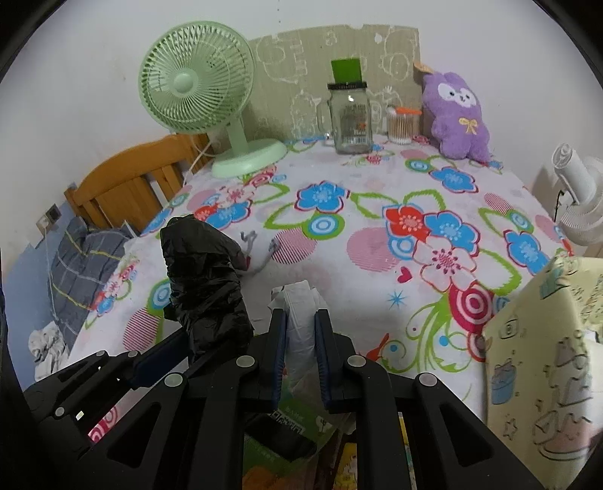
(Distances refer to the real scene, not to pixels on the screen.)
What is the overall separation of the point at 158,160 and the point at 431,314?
752mm

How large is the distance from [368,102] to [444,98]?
16.8cm

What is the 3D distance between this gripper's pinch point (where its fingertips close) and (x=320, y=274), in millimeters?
91

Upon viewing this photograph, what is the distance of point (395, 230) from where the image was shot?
9.35 inches

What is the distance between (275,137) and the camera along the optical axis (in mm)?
529

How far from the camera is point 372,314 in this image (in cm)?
17.7

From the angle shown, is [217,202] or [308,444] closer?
[308,444]

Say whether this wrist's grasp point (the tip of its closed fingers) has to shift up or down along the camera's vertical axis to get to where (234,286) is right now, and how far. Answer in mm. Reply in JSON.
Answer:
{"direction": "up", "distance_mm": 19}

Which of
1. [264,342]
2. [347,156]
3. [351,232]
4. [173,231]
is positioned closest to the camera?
[264,342]

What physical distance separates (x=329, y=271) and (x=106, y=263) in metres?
0.83

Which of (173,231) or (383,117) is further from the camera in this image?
(383,117)

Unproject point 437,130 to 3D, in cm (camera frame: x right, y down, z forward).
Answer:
(26.8, -24.9, 34.2)

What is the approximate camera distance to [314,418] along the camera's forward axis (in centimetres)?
10.9

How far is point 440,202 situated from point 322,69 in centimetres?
39.1

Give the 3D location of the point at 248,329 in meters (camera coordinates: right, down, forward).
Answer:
(-0.031, 0.043, 0.133)

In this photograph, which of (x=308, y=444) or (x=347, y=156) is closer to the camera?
(x=308, y=444)

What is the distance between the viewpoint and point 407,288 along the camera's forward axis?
7.32 inches

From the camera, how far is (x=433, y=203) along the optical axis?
0.26 m

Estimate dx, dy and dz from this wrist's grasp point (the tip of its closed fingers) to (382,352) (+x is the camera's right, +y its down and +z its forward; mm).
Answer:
(60, 32, 24)

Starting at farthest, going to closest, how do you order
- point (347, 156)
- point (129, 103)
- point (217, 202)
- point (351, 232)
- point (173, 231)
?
point (129, 103), point (347, 156), point (217, 202), point (351, 232), point (173, 231)

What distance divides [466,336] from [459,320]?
1.5 centimetres

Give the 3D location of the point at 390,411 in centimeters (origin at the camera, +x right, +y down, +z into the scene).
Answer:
(2.6, 4.3, 5.2)

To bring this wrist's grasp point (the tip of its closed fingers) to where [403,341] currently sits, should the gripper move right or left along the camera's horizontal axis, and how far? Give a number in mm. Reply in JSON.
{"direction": "right", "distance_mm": 77}

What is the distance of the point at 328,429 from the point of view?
107 mm

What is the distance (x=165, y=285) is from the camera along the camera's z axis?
0.806 ft

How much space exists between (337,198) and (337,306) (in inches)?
6.48

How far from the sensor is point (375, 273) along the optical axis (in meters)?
0.20
